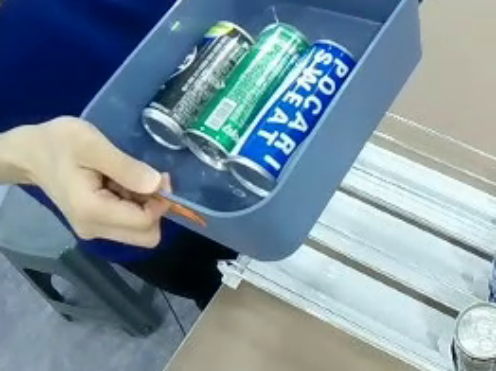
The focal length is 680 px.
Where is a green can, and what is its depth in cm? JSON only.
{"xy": [220, 127], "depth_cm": 54.3}
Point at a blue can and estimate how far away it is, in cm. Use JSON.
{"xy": [288, 118], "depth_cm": 54.1}
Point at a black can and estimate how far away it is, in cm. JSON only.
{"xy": [216, 53], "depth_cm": 56.9}
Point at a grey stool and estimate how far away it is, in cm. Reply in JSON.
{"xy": [31, 237], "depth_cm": 140.6}
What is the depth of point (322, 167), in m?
0.523
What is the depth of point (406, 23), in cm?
54.6
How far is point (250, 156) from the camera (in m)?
0.533
